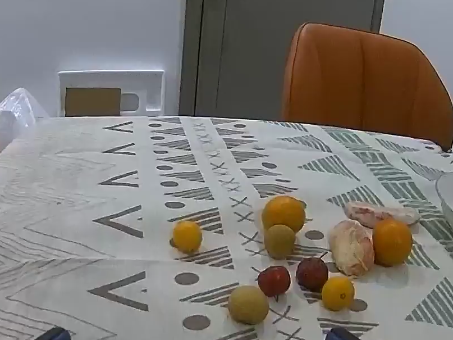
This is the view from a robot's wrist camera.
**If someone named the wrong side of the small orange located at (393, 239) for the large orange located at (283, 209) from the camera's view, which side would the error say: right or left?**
right

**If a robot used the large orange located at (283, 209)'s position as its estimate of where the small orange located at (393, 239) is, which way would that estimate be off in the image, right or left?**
left

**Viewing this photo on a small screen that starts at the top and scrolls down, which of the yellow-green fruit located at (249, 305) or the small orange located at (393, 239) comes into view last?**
the yellow-green fruit

